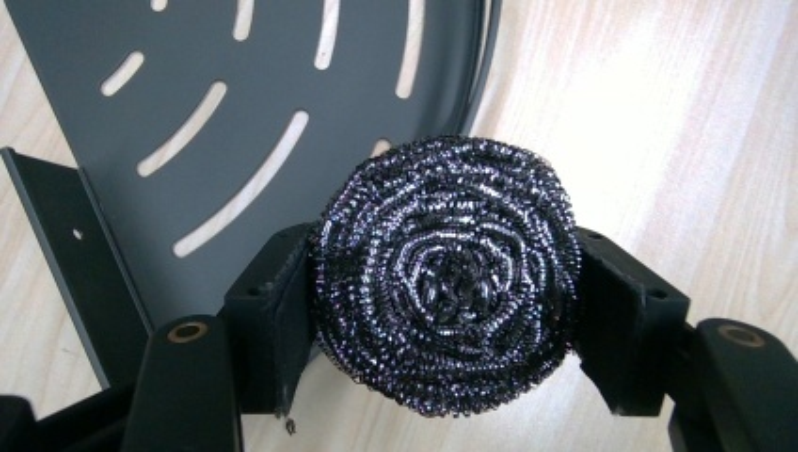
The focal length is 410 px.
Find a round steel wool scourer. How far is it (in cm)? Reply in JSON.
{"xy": [445, 249], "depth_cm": 8.1}
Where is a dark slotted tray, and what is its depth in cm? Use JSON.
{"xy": [81, 34], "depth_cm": 18.9}
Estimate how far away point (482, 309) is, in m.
0.08
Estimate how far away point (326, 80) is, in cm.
19.0
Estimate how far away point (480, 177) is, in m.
0.08
